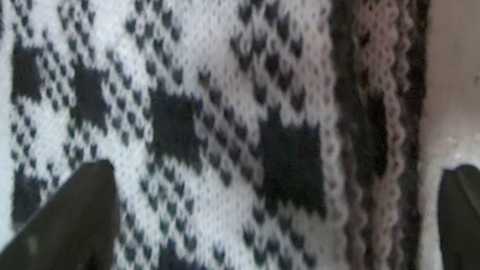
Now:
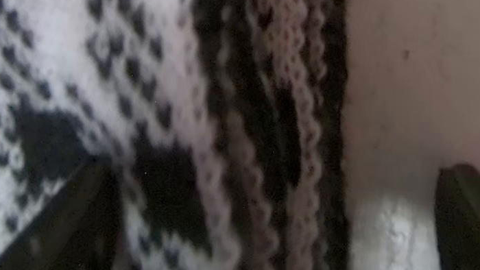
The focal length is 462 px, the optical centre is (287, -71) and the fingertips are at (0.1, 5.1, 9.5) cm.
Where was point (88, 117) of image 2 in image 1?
[212, 102]
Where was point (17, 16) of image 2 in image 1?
[171, 16]
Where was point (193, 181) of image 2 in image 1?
[317, 152]
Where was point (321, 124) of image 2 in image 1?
[405, 129]
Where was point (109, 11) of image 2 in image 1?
[256, 17]
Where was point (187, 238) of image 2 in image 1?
[302, 205]
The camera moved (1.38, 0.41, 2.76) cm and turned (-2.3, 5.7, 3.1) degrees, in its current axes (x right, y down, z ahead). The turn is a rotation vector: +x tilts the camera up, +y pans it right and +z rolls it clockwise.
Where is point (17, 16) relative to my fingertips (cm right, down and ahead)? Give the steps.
Match in image 1: (171, 16)
Lens distortion: small
Without the rotation = (171, 16) rotated by (2.3, -5.7, -3.1) degrees = (126, 7)
Shift in x = 126 - 17 = 109 px
Pixels from centre = 126 - 287 = -161 px
Depth = (focal length * move right - pixels from centre * move ahead) / shift = (462 * 1.38 - (-161) * 2.76) / 109 = (637.56 - (-444.36)) / 109 = 1081.92 / 109 = 9.9 cm
Right of the camera = (x - centre x) * depth / focal length = (17 - 287) * 9.9 / 462 = -5.8 cm
Down from the camera = (y - centre y) * depth / focal length = (16 - (-71)) * 9.9 / 462 = 1.9 cm
From the fingertips = (right, down, depth) - fingertips = (-5.8, 1.9, 9.9) - (0.1, 5.1, 9.5) = (-5.9, -3.2, 0.4) cm
Between the fingers? no
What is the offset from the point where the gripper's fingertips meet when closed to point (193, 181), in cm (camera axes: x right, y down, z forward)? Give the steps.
Match in image 1: (317, 152)
Lens distortion: small
Without the rotation = (317, 152) rotated by (2.3, -5.7, -3.1) degrees = (282, 128)
Shift in x = 282 - 193 = 89 px
Pixels from centre = 282 - 287 = -5 px
Depth = (focal length * move right - pixels from centre * move ahead) / shift = (462 * 1.38 - (-5) * 2.76) / 89 = (637.56 - (-13.8)) / 89 = 651.36 / 89 = 7.3 cm
Right of the camera: about -1.5 cm
Down from the camera: about 3.7 cm
From the fingertips = (right, down, depth) - fingertips = (-1.5, 3.7, 7.3) - (0.1, 5.1, 9.5) = (-1.6, -1.4, -2.2) cm
Between the fingers? no
